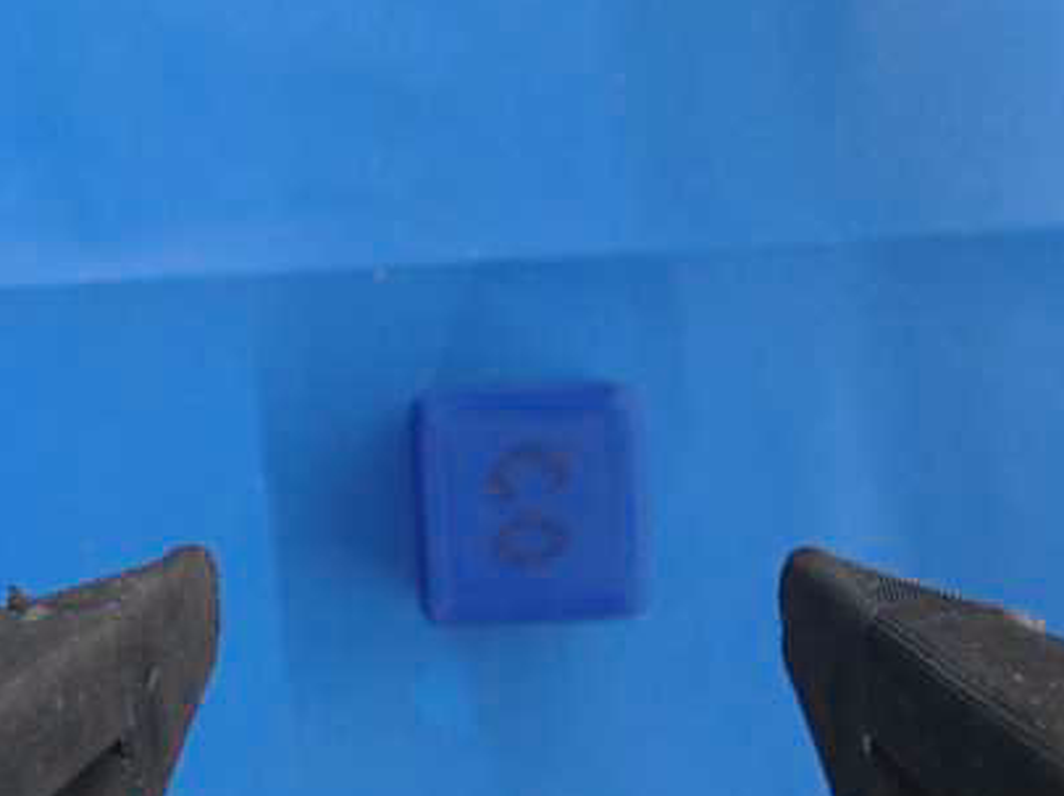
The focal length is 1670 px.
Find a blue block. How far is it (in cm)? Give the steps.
Location: (532, 503)
Edges: (522, 385), (531, 621)
Apparent size = √((531 - 522)² + (621 - 385)²) = 236 px
True size ≈ 4.1 cm
Depth = focal length × true size / apparent size = 1670 × 4.1 / 236 = 29.0 cm
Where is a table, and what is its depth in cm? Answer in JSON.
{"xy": [56, 116], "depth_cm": 31.9}
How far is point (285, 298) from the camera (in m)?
0.323
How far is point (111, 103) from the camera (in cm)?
31.8
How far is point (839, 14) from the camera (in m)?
0.320
